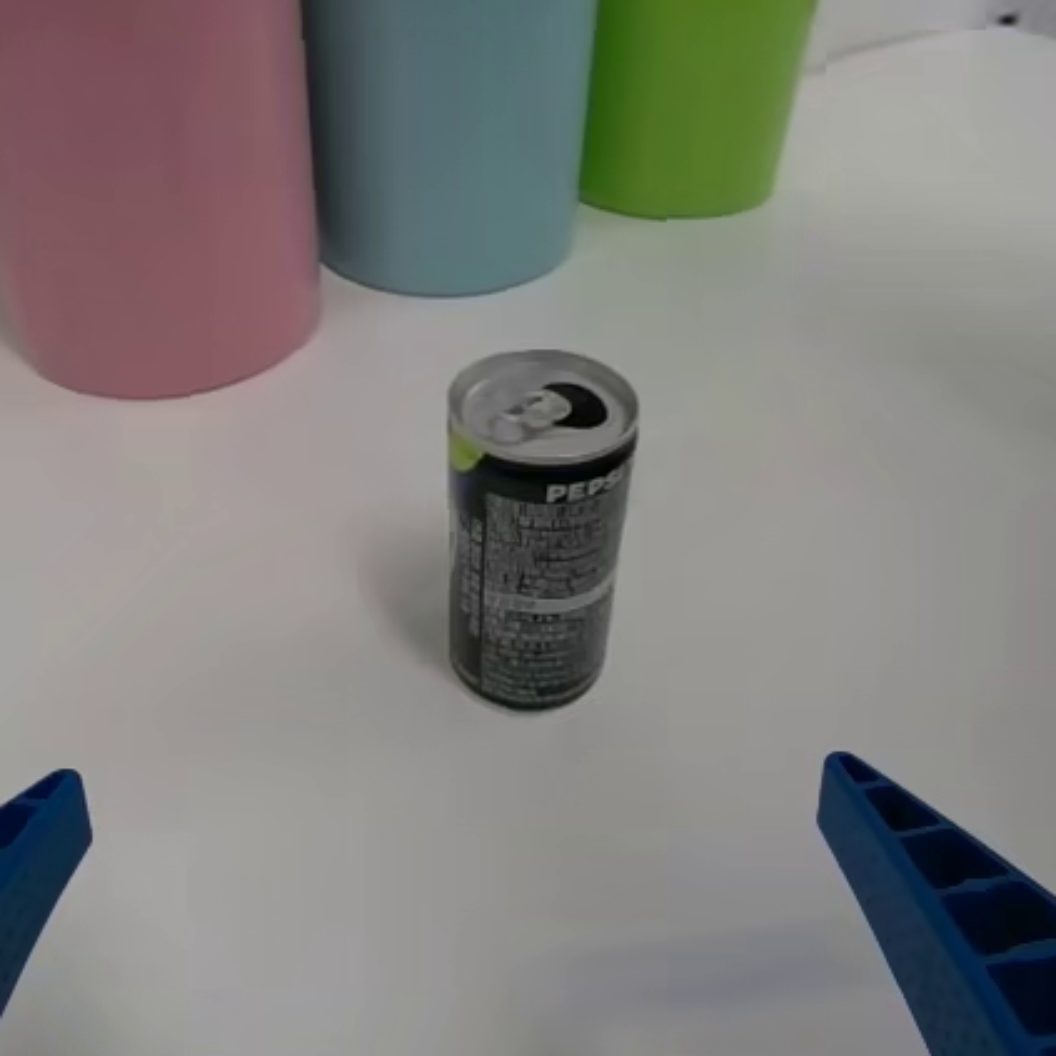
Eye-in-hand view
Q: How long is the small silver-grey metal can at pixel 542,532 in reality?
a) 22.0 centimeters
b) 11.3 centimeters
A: b
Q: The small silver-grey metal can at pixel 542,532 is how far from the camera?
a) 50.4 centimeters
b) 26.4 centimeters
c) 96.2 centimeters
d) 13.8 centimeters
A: b
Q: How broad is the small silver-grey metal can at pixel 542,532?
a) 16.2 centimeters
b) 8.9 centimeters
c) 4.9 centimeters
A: c
